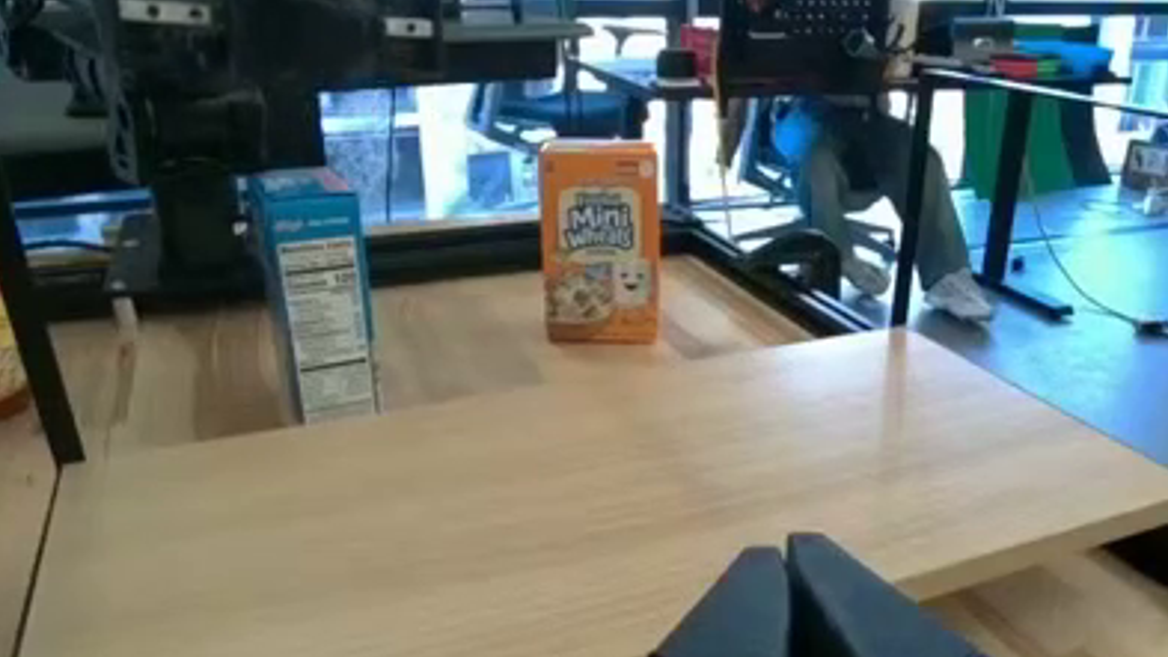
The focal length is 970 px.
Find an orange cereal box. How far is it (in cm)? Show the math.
Position in the image: (598, 170)
Edges: (598, 144), (598, 340)
Span in pixels = 340 - 144 = 196 px
Actual span ≈ 12.3 cm
Depth = focal length * actual span / span in pixels = 970 * 12.3 / 196 = 60.9 cm
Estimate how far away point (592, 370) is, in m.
0.585
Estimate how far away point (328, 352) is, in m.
0.493
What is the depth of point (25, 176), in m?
0.914
